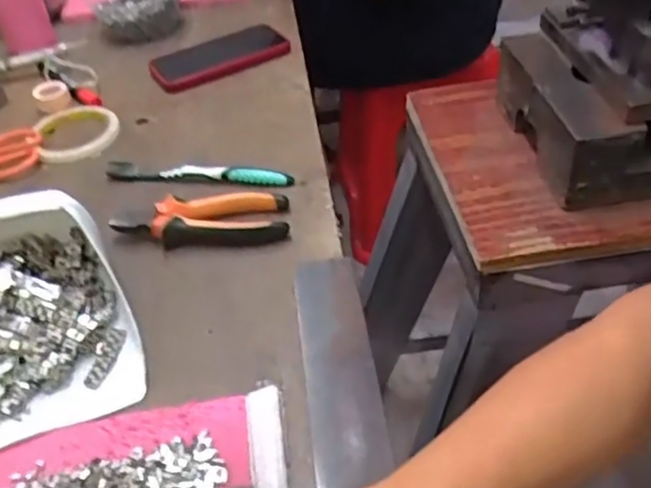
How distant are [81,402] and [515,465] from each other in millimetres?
294

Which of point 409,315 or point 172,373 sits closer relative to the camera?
point 172,373

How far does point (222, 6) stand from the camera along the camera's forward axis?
958 mm

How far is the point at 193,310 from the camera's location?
1.695 ft

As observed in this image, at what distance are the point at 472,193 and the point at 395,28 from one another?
744 millimetres

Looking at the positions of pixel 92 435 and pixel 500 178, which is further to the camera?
pixel 500 178

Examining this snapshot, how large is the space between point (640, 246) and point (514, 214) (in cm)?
11.2

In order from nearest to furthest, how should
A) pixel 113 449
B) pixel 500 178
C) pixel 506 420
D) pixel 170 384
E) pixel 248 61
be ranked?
1. pixel 506 420
2. pixel 113 449
3. pixel 170 384
4. pixel 500 178
5. pixel 248 61

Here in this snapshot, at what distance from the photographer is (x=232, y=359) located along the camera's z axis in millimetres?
478

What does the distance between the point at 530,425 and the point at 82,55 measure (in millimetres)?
721

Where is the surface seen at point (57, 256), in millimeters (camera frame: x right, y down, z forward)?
(-214, 10, 528)

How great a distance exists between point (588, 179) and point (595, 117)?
0.056 metres

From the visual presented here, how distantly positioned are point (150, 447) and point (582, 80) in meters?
0.511

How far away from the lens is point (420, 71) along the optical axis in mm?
1468

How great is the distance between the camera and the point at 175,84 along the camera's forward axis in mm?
781

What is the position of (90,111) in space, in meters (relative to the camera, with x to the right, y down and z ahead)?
(-0.263, -0.148, 0.740)

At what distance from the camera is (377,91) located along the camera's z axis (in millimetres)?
1332

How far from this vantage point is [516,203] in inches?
24.87

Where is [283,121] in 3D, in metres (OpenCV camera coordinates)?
(-0.046, -0.135, 0.727)

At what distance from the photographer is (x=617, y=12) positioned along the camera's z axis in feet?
1.862

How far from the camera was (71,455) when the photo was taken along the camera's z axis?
1.381 ft

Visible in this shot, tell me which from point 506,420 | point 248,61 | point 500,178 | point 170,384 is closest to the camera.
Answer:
point 506,420

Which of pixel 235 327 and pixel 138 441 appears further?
pixel 235 327
